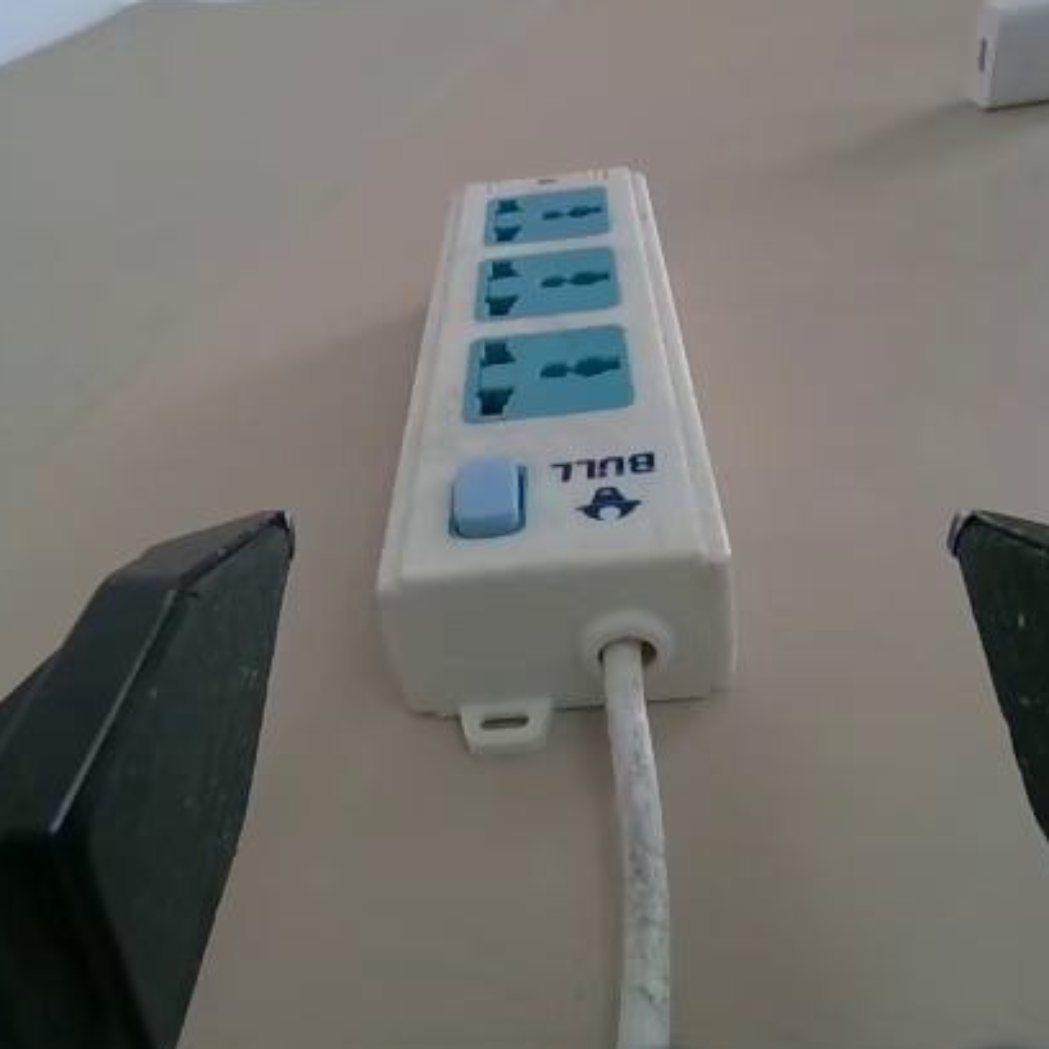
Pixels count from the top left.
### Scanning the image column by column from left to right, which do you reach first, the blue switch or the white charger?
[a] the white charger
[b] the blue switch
b

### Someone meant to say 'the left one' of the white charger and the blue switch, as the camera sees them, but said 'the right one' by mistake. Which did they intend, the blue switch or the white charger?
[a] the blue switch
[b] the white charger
a

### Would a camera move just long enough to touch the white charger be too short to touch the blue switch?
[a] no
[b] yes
a

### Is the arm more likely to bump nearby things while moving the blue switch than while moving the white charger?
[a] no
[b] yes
a

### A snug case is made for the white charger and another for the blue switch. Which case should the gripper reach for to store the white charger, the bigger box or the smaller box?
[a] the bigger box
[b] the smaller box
a

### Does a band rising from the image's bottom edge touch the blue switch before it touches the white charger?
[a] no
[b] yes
b

